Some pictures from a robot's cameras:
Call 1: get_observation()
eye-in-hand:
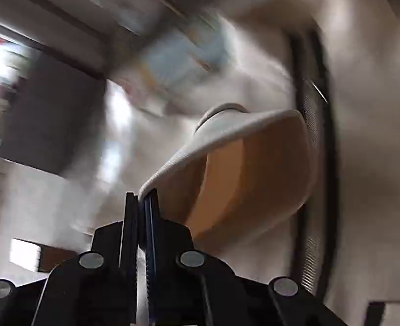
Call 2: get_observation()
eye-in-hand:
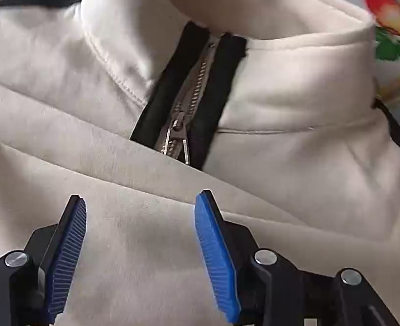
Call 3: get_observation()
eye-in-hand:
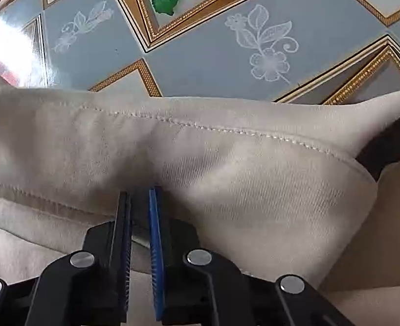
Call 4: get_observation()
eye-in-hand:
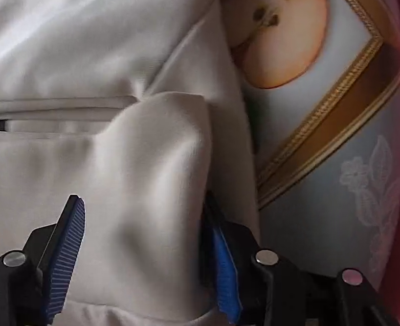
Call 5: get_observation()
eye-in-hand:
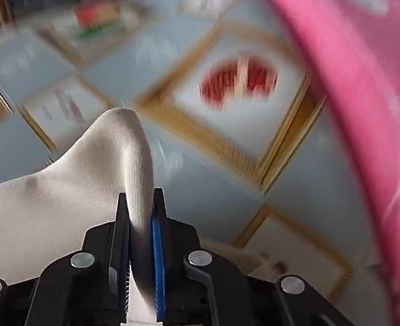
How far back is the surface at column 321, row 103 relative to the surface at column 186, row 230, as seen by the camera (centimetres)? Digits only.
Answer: 12.2
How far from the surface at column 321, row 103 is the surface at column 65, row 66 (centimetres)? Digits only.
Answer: 24.3
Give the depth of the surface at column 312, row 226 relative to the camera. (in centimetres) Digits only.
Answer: 16.5
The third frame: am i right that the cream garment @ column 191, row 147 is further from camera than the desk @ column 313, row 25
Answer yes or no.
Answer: No.
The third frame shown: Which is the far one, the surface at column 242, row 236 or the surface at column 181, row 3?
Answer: surface at column 181, row 3
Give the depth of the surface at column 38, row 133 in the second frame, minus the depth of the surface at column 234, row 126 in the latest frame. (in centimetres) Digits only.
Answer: -5.7
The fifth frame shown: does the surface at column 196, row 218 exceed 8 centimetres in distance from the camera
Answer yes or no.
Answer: Yes.
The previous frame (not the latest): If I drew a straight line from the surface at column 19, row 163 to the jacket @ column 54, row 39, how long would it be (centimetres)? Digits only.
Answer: 7.6
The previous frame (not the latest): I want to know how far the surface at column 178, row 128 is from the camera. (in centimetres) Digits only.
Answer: 12.0
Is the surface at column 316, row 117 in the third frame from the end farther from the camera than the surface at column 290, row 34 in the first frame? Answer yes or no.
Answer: No.
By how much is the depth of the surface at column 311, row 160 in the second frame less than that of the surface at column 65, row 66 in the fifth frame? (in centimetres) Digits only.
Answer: 8.2
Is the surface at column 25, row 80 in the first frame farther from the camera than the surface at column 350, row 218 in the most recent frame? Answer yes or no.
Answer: Yes.
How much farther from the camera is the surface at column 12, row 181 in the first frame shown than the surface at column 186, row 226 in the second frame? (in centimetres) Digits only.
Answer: 185.4
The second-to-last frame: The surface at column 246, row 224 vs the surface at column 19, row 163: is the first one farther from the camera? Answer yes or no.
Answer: No.
